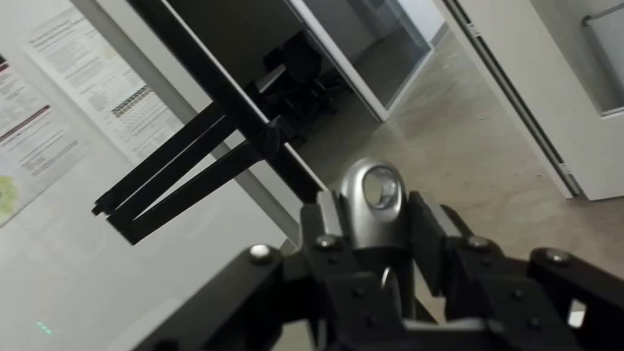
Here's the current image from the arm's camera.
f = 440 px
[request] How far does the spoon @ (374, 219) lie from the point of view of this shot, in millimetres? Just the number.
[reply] 158
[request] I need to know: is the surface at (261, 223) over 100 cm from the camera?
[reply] yes
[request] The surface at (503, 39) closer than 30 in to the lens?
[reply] no
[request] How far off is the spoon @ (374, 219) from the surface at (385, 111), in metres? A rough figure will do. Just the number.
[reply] 4.67
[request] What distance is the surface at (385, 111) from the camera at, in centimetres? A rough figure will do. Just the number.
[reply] 471
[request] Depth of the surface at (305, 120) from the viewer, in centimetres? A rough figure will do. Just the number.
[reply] 524
